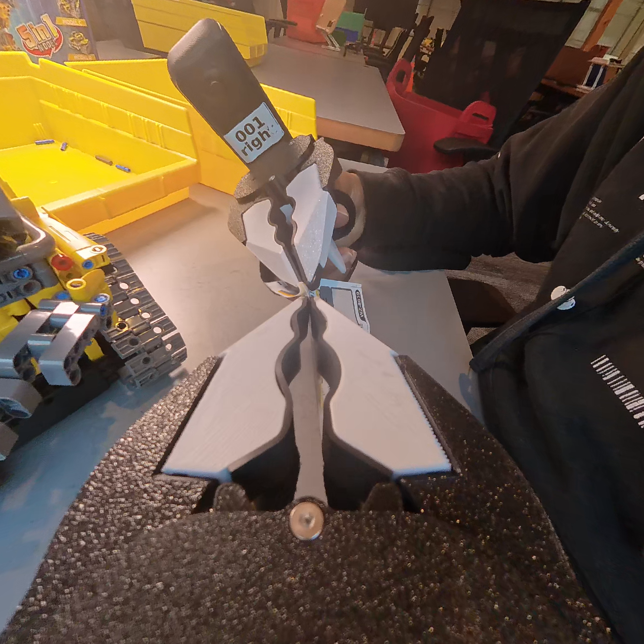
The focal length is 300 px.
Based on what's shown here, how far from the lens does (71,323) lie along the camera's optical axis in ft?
0.40

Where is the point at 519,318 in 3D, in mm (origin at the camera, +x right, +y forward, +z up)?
(177, 273, 2)

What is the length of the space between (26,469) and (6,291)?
0.11 meters

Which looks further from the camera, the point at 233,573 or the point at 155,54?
the point at 155,54

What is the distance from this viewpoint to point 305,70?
970mm

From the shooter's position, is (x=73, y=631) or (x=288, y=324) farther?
(x=288, y=324)

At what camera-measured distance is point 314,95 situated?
0.74 meters

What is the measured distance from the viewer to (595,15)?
4.52m

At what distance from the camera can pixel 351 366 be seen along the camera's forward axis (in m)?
0.09

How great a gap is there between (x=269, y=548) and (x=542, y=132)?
0.41 metres

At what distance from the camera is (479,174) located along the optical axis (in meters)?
0.35

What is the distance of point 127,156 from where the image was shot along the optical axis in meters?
0.42

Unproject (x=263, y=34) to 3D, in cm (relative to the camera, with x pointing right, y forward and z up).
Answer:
(-16.9, 89.0, 82.7)

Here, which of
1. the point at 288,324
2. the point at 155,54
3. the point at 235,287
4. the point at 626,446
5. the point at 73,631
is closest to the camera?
the point at 73,631

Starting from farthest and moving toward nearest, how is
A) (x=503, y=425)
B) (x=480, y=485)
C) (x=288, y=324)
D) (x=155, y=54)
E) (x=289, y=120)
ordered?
(x=155, y=54) > (x=289, y=120) > (x=503, y=425) > (x=288, y=324) > (x=480, y=485)

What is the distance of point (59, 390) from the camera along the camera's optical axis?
16.8cm

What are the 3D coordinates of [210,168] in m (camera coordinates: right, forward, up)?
(-0.156, 0.425, 0.214)

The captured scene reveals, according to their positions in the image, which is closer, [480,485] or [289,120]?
[480,485]

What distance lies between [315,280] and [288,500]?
13.4 cm

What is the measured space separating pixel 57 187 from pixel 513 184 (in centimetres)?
54.0

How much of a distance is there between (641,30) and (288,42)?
17.250 ft

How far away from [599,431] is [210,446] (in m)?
0.22

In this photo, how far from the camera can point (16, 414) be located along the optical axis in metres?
0.11
